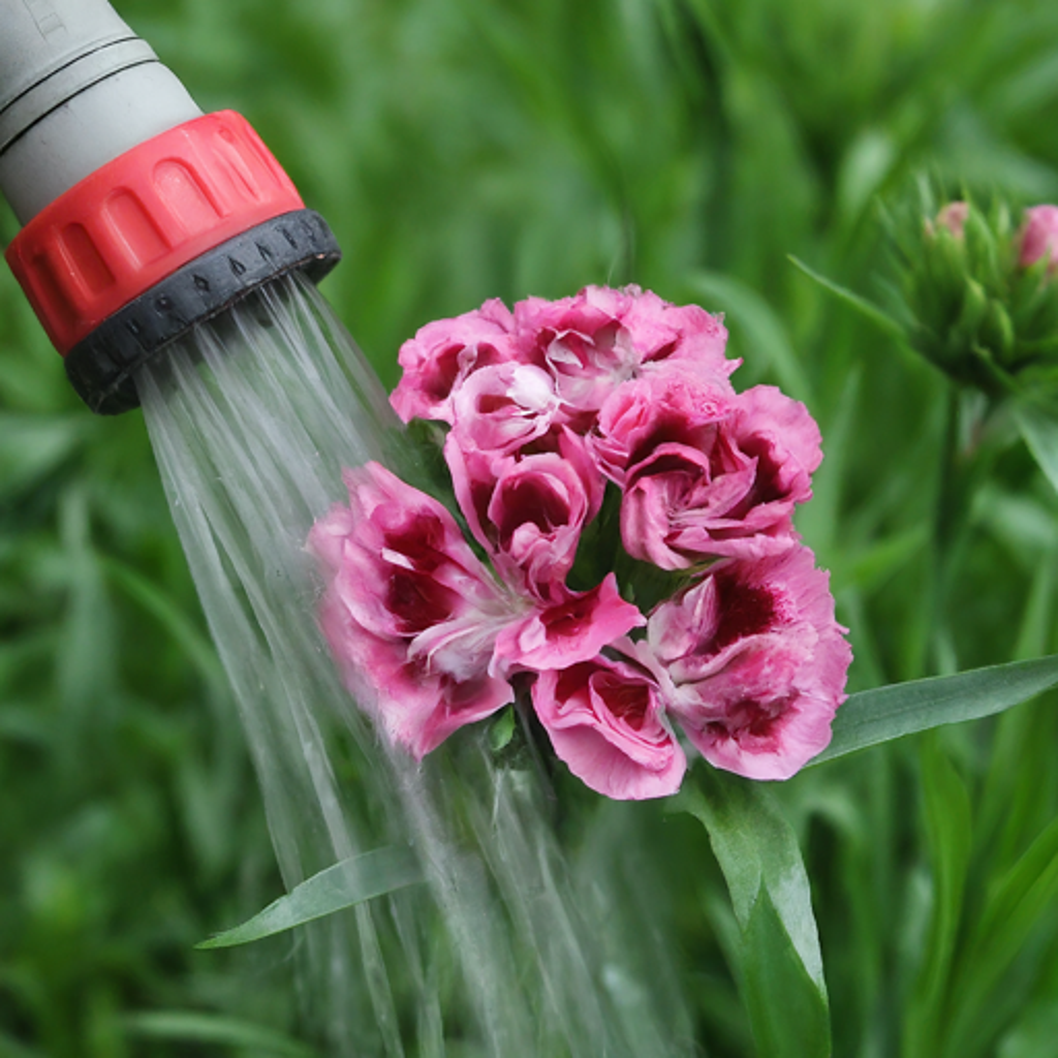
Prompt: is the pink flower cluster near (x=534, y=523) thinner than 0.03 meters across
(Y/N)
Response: N

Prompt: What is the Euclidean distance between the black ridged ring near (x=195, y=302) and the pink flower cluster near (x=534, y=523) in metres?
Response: 0.057 meters

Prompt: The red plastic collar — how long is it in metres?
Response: 0.039 meters

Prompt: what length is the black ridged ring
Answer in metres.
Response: 0.042 meters

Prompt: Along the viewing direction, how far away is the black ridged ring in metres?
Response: 0.230 meters

